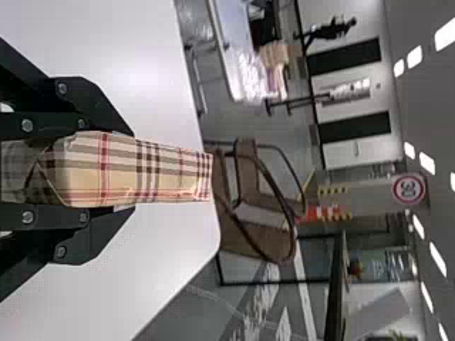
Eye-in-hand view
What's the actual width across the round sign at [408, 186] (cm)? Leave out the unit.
44.9
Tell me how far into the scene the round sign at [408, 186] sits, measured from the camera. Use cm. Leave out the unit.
447.2
